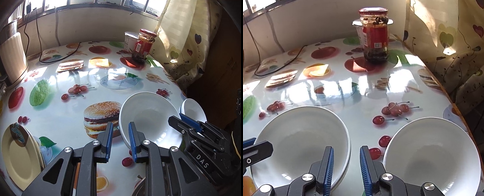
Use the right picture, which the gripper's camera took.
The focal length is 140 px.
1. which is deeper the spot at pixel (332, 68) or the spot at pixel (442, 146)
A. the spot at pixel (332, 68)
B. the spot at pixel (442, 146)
A. the spot at pixel (332, 68)
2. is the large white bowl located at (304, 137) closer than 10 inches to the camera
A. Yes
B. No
A. Yes
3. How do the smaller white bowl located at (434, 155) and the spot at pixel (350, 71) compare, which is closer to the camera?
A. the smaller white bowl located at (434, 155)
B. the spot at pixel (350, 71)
A. the smaller white bowl located at (434, 155)
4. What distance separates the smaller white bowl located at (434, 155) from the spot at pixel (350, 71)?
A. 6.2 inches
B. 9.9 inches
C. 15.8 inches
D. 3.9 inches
B. 9.9 inches
